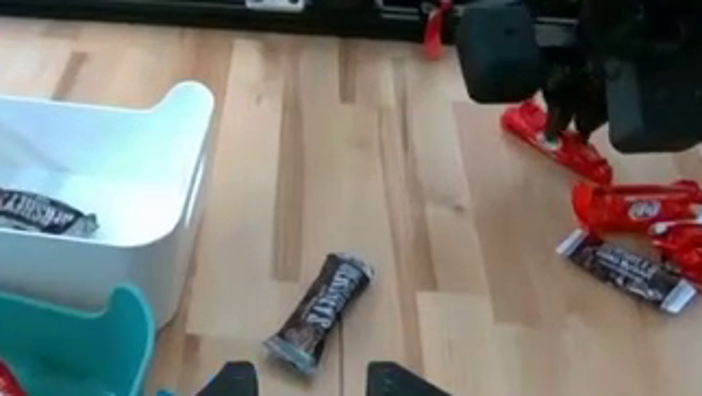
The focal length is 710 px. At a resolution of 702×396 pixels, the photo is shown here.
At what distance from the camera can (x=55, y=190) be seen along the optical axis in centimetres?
43.9

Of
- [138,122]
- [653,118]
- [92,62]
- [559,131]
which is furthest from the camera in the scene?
[92,62]

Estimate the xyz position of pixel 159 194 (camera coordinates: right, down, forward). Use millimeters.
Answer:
(-123, -2, 443)

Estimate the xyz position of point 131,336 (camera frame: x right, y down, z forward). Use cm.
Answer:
(-9.8, 6.1, 30.1)

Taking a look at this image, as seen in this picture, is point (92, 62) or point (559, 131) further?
point (92, 62)

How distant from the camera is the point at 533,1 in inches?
24.30

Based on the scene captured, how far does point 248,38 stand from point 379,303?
29.6 centimetres

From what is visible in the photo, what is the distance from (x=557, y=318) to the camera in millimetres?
421

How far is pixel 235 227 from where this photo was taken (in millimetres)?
441

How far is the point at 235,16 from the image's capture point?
60.8 cm

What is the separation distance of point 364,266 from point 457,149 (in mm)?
149

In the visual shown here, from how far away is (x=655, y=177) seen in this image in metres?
0.53

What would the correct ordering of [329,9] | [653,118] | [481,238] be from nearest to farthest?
[653,118], [481,238], [329,9]

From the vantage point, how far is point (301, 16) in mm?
615

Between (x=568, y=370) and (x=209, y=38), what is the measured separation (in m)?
0.39

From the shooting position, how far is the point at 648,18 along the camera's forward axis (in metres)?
0.39

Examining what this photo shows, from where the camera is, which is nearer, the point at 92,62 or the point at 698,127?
the point at 698,127

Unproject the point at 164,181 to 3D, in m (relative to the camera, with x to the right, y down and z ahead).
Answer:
(-0.120, -0.011, 0.443)

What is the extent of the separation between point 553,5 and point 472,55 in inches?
8.63

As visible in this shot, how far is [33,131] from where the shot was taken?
0.43 m

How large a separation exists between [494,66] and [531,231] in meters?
0.11

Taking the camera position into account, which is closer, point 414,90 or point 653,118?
point 653,118

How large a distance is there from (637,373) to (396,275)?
5.55 inches
